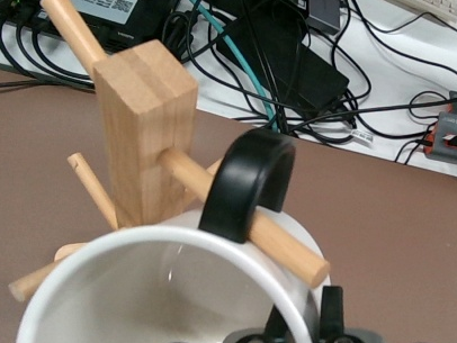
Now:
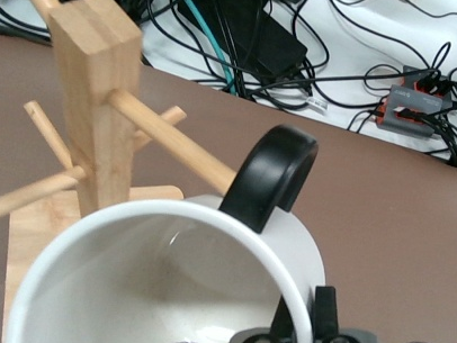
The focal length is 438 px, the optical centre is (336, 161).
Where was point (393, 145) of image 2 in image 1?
[444, 176]
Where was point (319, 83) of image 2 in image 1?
[362, 115]
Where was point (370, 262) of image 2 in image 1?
[430, 306]
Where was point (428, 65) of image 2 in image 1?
out of view
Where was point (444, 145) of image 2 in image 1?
out of view
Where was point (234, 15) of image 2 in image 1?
[273, 50]
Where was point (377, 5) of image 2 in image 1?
[416, 31]
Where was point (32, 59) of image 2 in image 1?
[76, 106]
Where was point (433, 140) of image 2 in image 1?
out of view
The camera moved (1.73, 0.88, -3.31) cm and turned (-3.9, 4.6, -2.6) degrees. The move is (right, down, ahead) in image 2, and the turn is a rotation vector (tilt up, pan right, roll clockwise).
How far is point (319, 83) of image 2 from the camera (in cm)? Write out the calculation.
Same point in image 1: (362, 115)
Lens distortion: small
Corrected for the turn = (362, 115) rotated by (3.9, -4.6, 2.6) degrees = (330, 85)
Shift in x = 330 - 319 = 11 px
Pixels from centre = 330 - 336 = -6 px
Depth = (focal length · move right - pixels from centre · move ahead) / shift = (438 · 1.73 - (-6) · (-3.31)) / 11 = (757.74 - 19.86) / 11 = 737.88 / 11 = 67.1 cm
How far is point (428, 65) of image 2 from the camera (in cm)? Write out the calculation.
Same point in image 1: out of view, so can't triangulate
Estimated depth ≈ 80.1 cm
